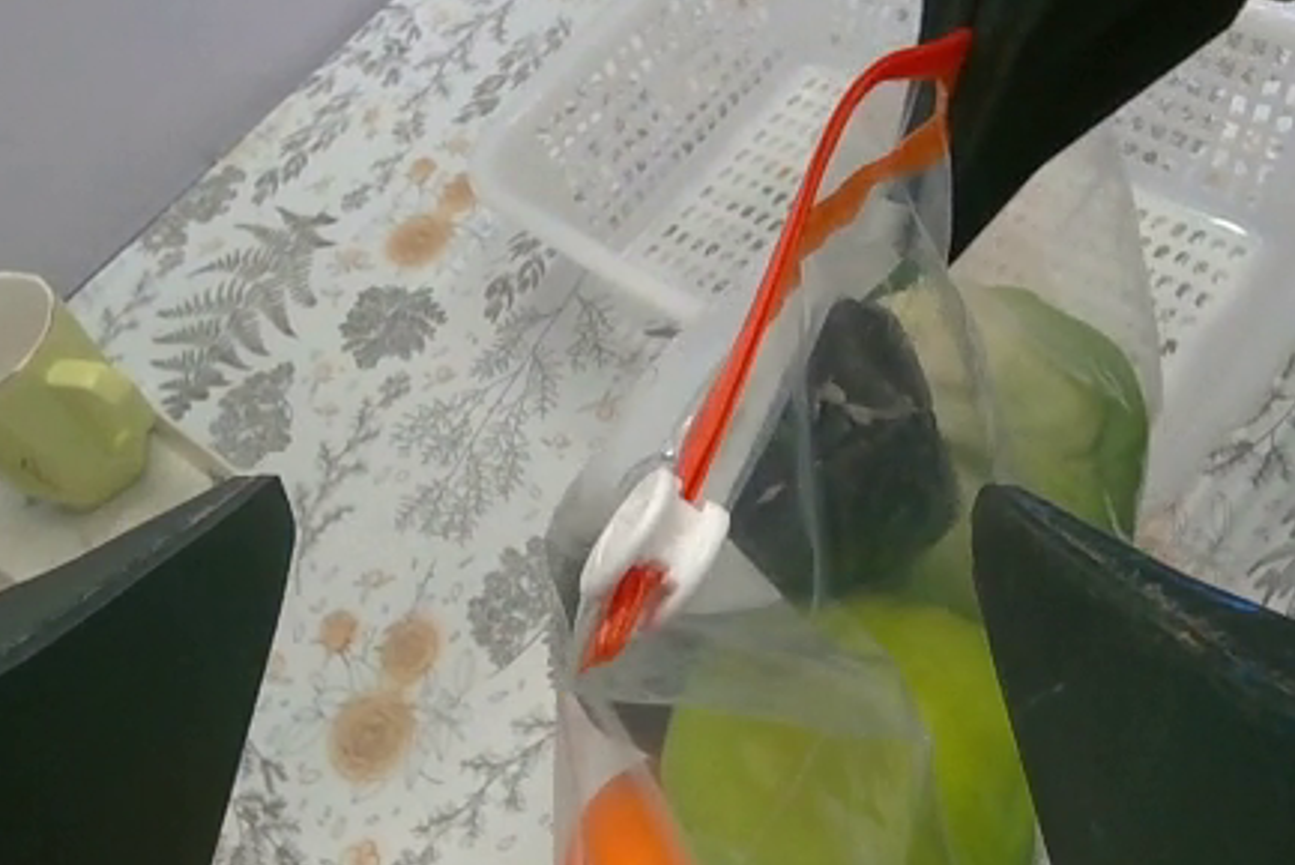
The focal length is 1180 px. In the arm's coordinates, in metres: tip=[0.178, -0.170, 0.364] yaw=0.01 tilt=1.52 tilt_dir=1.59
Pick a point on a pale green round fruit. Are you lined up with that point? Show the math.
Pale green round fruit: pixel (871, 848)
Where the gripper would land if it went straight down: (671, 611)
Offset right in the picture ≈ 0.025 m
Offset up in the picture ≈ -0.023 m
Picture right, in the arm's axes = (cos(yaw), sin(yaw)) = (cos(0.01), sin(0.01)) = (1.000, 0.010)
Picture up, in the arm's axes = (-sin(yaw), cos(yaw)) = (-0.010, 1.000)
Move = offset right × picture right + offset up × picture up = 0.025 × (1.000, 0.010) + (-0.023) × (-0.010, 1.000) = (0.025, -0.023) m
Goal = tip + move = (0.178, -0.170) + (0.025, -0.023) = (0.203, -0.193) m
Distance to move = √(0.025² + (-0.023)²) = 0.034 m
Lined up (within 0.02 m)? 0.034 ≥ 0.02, so no
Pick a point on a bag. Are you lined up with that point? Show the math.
Bag: pixel (797, 806)
Where the gripper would land if it went straight down: (671, 611)
Offset right in the picture ≈ 0.014 m
Offset up in the picture ≈ -0.018 m
Picture right, in the arm's axes = (cos(yaw), sin(yaw)) = (cos(0.01), sin(0.01)) = (1.000, 0.010)
Picture up, in the arm's axes = (-sin(yaw), cos(yaw)) = (-0.010, 1.000)
Move = offset right × picture right + offset up × picture up = 0.014 × (1.000, 0.010) + (-0.018) × (-0.010, 1.000) = (0.014, -0.018) m
Goal = tip + move = (0.178, -0.170) + (0.014, -0.018) = (0.192, -0.188) m
Distance to move = √(0.014² + (-0.018)²) = 0.023 m
Lined up (within 0.02 m)? 0.023 ≥ 0.02, so no
